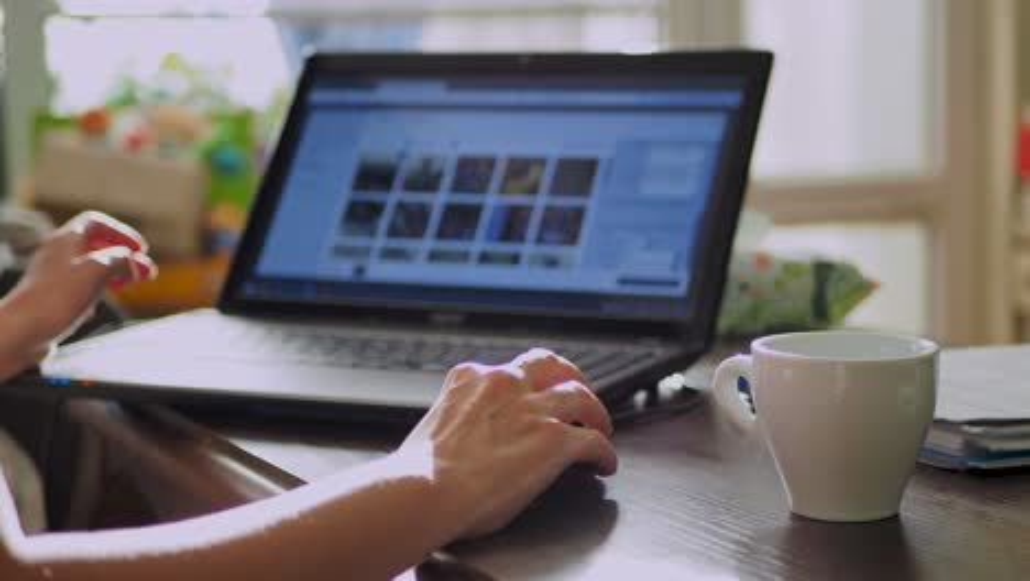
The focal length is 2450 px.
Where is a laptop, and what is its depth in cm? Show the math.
Pixel: (465, 236)
Edges: (42, 368), (749, 137)
Size in pixels = sqrt((749 - 42)**2 + (368 - 137)**2) = 744 px
Real size ~ 48.4 cm
Distance from the camera = focal length * real size / size in pixels = 2450 * 48.4 / 744 = 159.4 cm
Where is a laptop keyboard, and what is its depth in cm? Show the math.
Pixel: (425, 348)
Edges: (236, 340), (650, 357)
Size in pixels = sqrt((650 - 236)**2 + (357 - 340)**2) = 414 px
Real size ~ 25.8 cm
Distance from the camera = focal length * real size / size in pixels = 2450 * 25.8 / 414 = 152.7 cm
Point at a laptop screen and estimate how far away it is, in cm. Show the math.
Pixel: (500, 192)
Edges: (271, 214), (725, 170)
Size in pixels = sqrt((725 - 271)**2 + (214 - 170)**2) = 456 px
Real size ~ 30.1 cm
Distance from the camera = focal length * real size / size in pixels = 2450 * 30.1 / 456 = 161.7 cm
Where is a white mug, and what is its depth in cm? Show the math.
Pixel: (837, 414)
Edges: (731, 357), (914, 461)
Size in pixels = sqrt((914 - 731)**2 + (461 - 357)**2) = 210 px
Real size ~ 10.3 cm
Distance from the camera = focal length * real size / size in pixels = 2450 * 10.3 / 210 = 120.2 cm
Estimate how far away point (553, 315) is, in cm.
156.6
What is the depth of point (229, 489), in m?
1.35
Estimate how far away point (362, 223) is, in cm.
165.7
